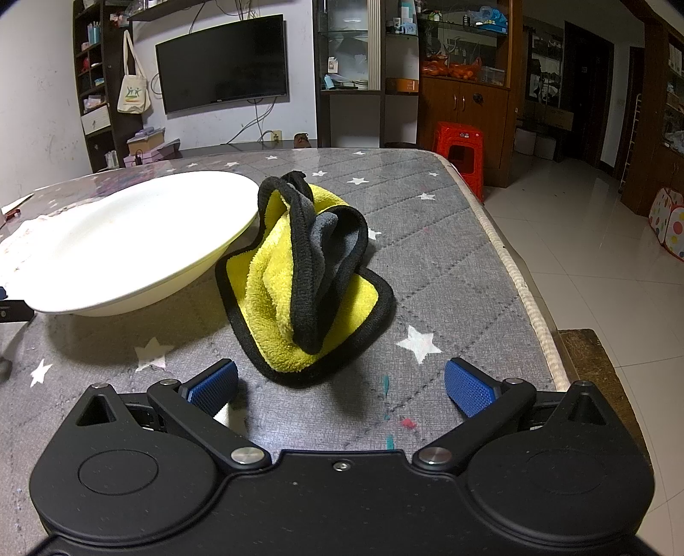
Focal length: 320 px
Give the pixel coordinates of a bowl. column 124, row 243
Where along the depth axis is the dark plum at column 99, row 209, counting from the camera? I'd need a view that shows the dark plum, and this one doesn't.
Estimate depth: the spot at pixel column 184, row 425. 62 mm.
